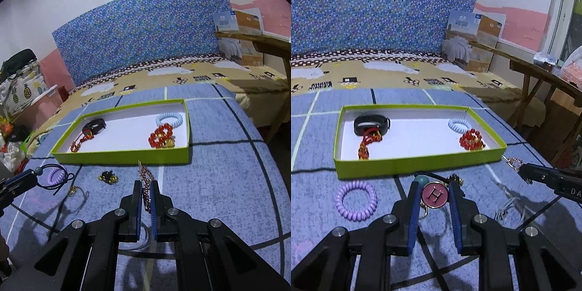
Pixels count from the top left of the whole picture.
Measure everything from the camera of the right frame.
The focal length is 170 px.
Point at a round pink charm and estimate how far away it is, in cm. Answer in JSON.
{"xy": [435, 194], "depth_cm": 11.8}
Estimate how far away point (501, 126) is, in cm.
42.4
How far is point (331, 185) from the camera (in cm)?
18.5
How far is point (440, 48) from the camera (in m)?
1.492
